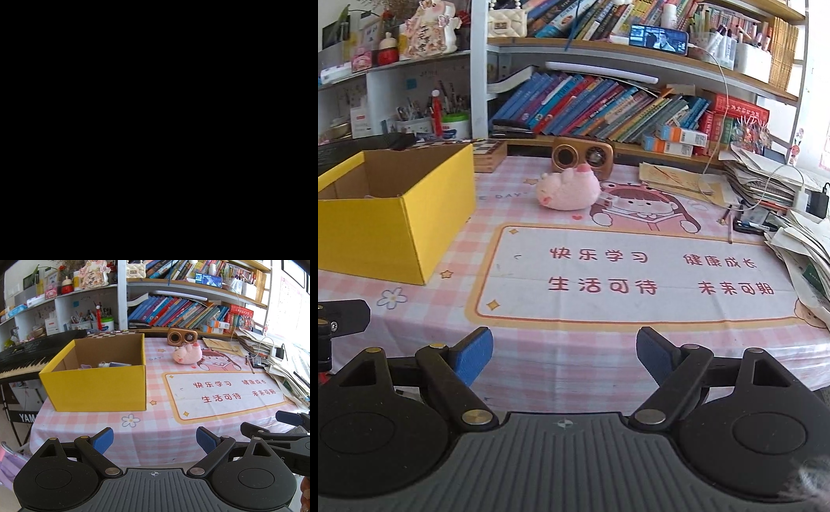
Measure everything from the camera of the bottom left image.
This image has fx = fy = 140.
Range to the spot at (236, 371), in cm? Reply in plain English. The spot at (236, 371) appears at a camera distance of 51.0 centimeters.
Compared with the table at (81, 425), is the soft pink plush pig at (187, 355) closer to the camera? no
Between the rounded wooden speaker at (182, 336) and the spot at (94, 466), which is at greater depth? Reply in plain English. Of the two, the rounded wooden speaker at (182, 336) and the spot at (94, 466), the farther is the rounded wooden speaker at (182, 336).
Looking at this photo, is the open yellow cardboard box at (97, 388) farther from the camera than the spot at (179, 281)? no
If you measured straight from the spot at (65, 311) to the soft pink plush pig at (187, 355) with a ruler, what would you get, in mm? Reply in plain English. The real-world distance between the spot at (65, 311) and the soft pink plush pig at (187, 355) is approximately 841 millimeters.
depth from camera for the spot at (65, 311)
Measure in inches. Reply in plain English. From the lens, the spot at (65, 311) is about 27.4 inches away.
